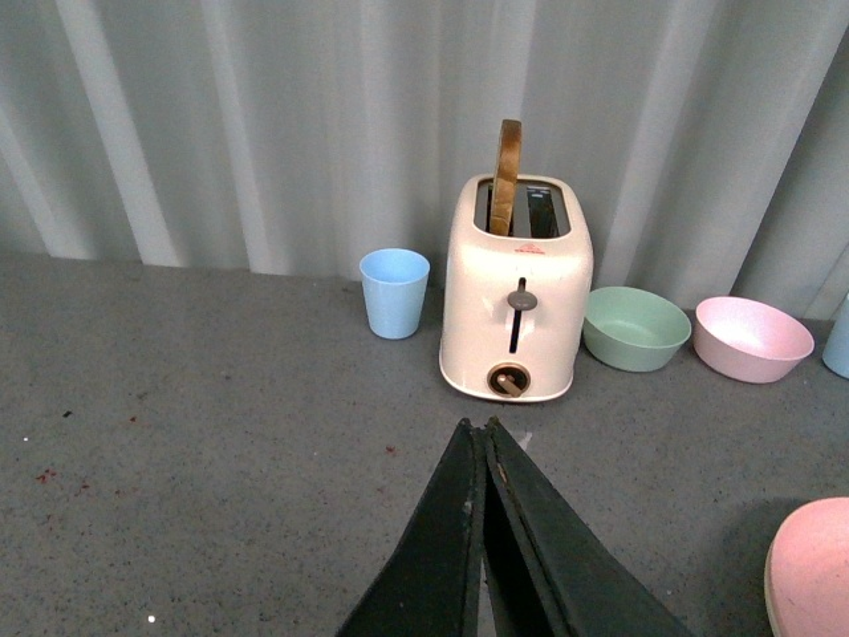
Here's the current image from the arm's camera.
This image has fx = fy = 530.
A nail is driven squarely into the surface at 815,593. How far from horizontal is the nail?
around 75 degrees
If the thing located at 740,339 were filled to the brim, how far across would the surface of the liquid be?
around 11 cm
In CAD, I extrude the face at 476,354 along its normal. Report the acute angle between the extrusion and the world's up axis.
around 89 degrees
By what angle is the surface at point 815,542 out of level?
around 43 degrees
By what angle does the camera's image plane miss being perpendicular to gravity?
around 57 degrees
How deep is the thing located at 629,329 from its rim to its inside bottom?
around 4 cm
